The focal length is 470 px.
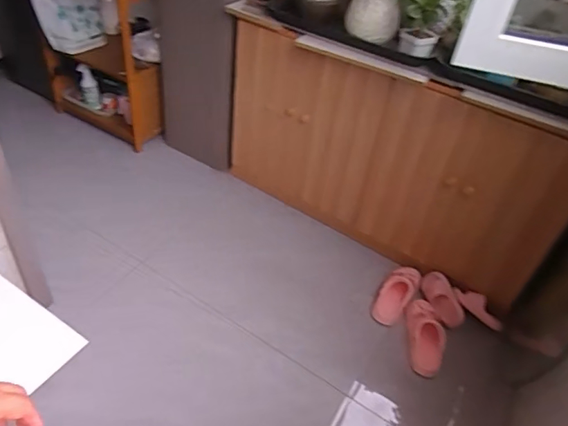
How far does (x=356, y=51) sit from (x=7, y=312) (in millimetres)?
1102

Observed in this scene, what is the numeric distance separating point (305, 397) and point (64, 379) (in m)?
0.675

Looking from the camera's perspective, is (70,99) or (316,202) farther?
(70,99)

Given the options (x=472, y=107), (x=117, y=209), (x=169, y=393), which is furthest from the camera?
(x=117, y=209)

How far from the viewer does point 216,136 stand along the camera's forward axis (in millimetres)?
1954

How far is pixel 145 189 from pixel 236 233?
17.12 inches

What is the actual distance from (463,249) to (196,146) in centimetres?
115.6

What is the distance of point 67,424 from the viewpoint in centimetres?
124.3

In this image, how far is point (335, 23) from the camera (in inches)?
51.93

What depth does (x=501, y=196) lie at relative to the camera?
133.6 centimetres

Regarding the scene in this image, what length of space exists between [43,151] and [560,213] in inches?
72.76

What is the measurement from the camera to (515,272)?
1436 mm

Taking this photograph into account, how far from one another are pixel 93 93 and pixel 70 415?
1.345 metres

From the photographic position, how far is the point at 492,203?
53.75 inches

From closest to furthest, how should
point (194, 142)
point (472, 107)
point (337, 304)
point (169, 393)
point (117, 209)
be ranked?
point (472, 107) → point (169, 393) → point (337, 304) → point (117, 209) → point (194, 142)

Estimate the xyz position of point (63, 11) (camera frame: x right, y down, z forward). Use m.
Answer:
(-0.821, -0.750, 1.688)

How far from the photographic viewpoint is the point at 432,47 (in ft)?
4.134

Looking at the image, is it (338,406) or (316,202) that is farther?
(316,202)

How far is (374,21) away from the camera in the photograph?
1280 mm

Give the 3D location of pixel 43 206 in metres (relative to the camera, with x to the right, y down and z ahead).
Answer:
(-0.892, -0.025, 1.712)

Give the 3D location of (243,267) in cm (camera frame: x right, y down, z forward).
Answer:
(-14.5, 19.4, 168.5)

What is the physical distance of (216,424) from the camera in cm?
129.8

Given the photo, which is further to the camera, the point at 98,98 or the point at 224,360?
the point at 98,98
